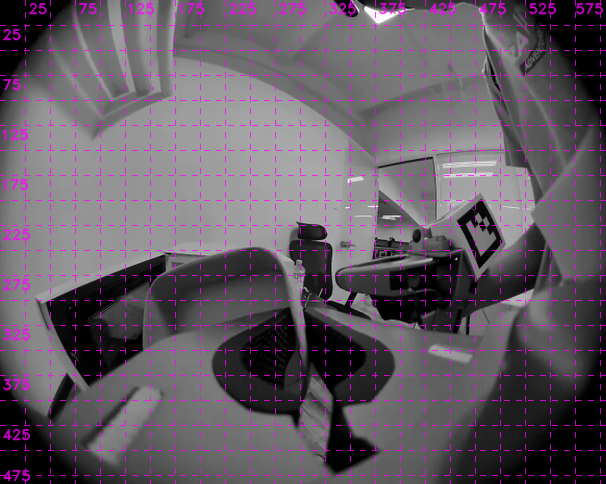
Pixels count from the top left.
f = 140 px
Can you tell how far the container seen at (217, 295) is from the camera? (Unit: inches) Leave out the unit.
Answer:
5.3
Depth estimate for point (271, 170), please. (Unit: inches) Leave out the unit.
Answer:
43.9
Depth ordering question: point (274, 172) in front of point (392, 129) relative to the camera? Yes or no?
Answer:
Yes.
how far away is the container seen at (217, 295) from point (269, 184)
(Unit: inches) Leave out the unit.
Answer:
44.6
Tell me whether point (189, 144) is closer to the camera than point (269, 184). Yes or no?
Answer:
Yes.
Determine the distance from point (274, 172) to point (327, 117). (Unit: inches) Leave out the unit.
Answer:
52.5
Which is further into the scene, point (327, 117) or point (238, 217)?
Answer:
point (327, 117)
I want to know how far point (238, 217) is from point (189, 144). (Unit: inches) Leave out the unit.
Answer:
25.3
